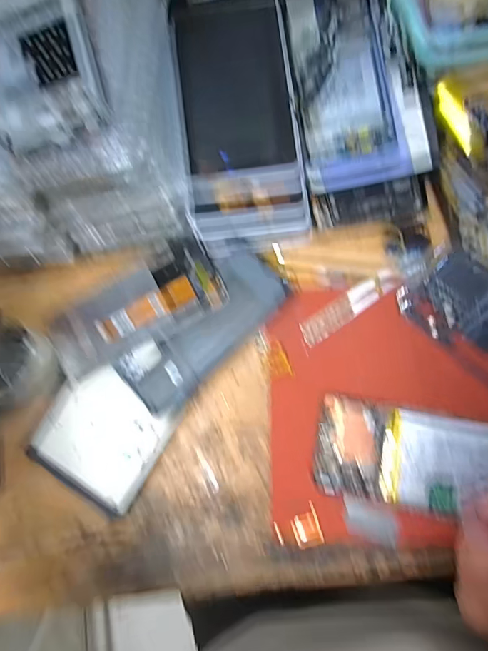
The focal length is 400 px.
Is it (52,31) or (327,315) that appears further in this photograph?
(327,315)

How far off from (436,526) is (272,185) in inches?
11.46

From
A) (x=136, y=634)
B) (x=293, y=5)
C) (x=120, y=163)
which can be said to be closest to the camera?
(x=120, y=163)

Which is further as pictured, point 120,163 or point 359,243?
point 359,243

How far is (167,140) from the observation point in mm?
297

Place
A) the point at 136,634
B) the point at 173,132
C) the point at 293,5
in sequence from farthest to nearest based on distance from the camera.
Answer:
the point at 136,634 → the point at 293,5 → the point at 173,132

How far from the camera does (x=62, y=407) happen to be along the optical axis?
35.7 cm

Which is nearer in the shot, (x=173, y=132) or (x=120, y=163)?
(x=120, y=163)

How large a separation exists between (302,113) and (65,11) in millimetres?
182

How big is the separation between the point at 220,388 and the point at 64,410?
140mm

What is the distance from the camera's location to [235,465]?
339mm

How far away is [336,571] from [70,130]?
0.36 meters

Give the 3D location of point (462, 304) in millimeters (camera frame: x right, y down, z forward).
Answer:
(176, -17, 328)

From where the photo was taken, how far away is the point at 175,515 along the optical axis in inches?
13.16

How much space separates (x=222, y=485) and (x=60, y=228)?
0.25 metres

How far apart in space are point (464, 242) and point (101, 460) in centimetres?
36.1

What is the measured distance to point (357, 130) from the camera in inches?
12.62

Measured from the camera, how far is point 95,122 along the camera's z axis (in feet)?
0.81

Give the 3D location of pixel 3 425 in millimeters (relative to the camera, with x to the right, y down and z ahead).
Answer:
(-215, 89, 361)

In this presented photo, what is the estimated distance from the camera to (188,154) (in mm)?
321

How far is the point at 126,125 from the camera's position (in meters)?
0.25

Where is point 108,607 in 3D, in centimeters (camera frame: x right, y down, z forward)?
(-32.2, 66.7, 96.8)

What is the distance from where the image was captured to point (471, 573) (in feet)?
0.82
